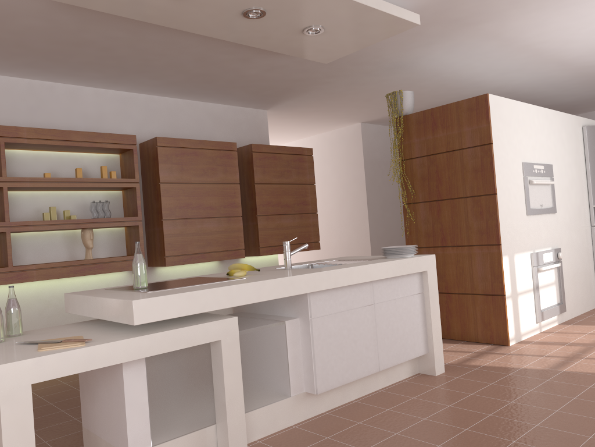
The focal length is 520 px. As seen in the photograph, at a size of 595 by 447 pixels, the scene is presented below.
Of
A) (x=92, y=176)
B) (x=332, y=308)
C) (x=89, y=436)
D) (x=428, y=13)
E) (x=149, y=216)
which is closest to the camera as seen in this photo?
(x=89, y=436)

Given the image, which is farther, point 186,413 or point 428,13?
point 428,13

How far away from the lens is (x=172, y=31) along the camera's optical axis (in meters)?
3.63

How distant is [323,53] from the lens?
391cm

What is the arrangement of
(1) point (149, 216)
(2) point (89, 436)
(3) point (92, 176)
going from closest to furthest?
(2) point (89, 436) < (3) point (92, 176) < (1) point (149, 216)

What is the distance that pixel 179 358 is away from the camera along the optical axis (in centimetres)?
232

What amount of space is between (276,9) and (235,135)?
2.80 m

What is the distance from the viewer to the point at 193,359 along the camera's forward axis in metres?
2.37

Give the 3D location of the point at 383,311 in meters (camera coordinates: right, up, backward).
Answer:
(0.52, -0.54, -3.15)

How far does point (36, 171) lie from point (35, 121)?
45cm

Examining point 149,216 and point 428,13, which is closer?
point 428,13

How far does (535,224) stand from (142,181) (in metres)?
3.65

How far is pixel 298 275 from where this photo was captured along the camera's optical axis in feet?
8.72

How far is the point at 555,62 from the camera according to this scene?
511cm

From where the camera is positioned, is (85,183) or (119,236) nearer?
(85,183)

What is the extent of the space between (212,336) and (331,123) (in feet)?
17.4

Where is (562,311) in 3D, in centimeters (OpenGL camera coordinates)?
(242, -80, -471)

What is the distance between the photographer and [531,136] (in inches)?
180

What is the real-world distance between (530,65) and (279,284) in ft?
13.1

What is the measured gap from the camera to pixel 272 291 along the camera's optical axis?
2.53 metres

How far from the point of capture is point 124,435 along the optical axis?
217 cm

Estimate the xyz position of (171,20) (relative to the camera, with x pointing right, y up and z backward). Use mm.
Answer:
(-764, 1230, -3130)

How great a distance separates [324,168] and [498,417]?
5573mm
